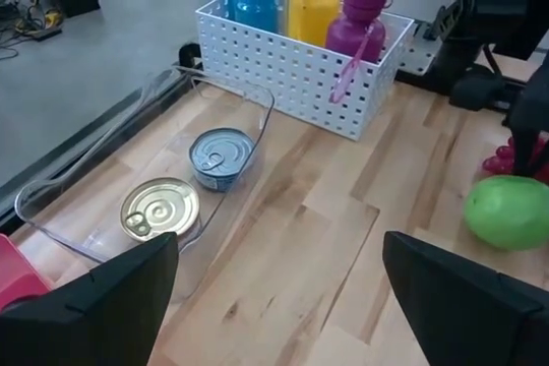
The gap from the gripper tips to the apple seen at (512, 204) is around 13.0 in.
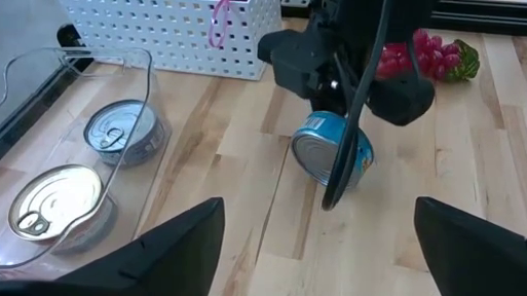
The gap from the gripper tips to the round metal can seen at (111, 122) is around 14.9 in.
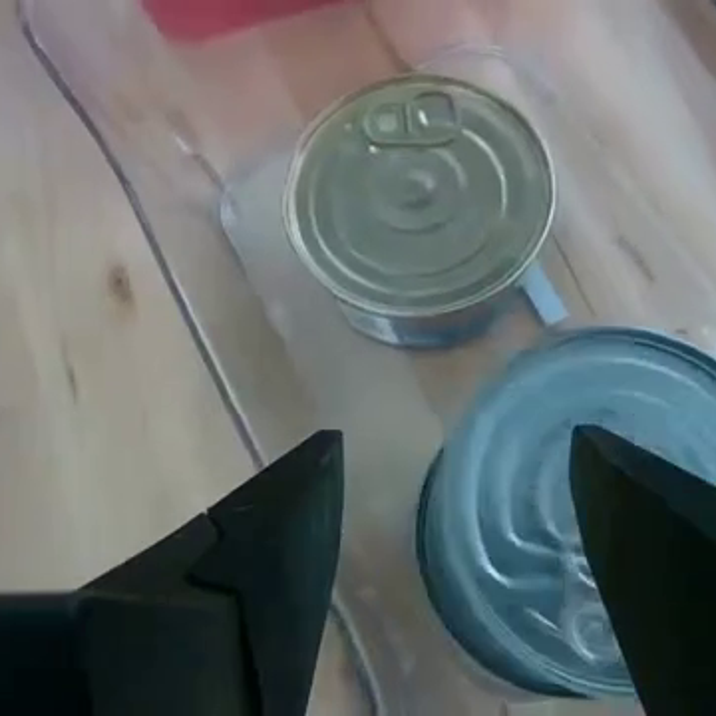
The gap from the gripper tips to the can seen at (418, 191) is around 4.7 in.
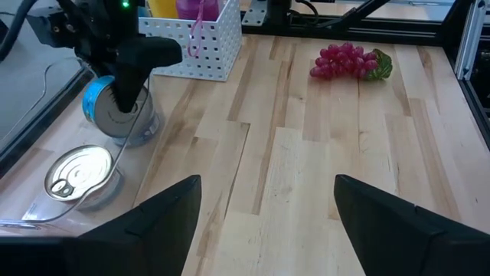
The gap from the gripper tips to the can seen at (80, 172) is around 12.6 in.
